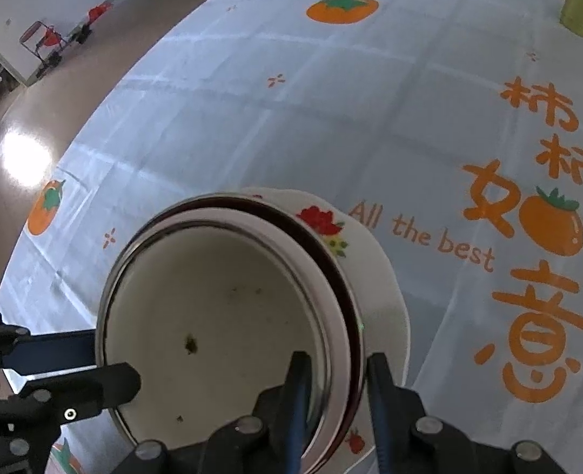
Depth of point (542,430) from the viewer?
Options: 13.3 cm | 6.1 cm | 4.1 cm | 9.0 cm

13.3 cm

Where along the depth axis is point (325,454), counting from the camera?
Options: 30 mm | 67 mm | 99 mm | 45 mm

99 mm

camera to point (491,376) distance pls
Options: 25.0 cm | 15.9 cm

15.9 cm

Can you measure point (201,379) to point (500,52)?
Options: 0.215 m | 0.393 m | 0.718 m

0.393 m

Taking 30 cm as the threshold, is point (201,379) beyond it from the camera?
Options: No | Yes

No

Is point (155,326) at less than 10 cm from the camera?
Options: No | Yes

No

